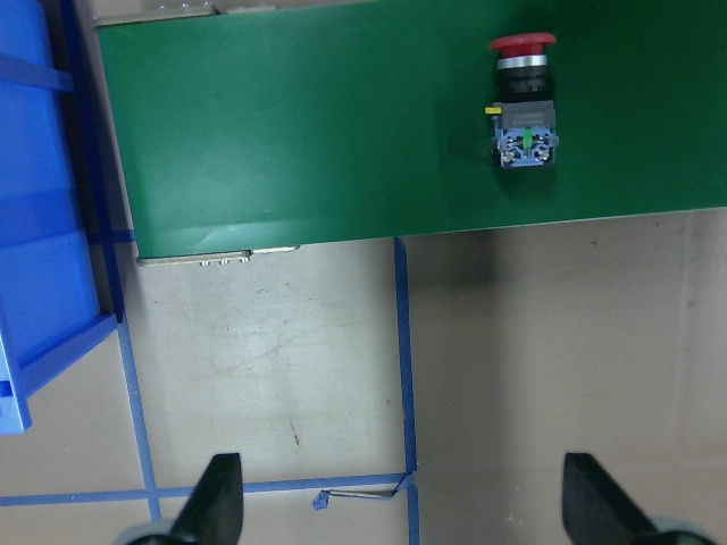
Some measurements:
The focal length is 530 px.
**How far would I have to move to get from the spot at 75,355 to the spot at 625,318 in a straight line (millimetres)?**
Around 438 millimetres, point to point.

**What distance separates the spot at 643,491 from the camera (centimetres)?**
Maybe 49 centimetres.

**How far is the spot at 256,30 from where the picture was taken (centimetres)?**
I'd say 34 centimetres.

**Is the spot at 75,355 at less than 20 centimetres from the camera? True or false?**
False

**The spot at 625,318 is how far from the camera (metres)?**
0.45 metres or so.

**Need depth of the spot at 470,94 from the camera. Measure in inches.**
About 14 inches from the camera.

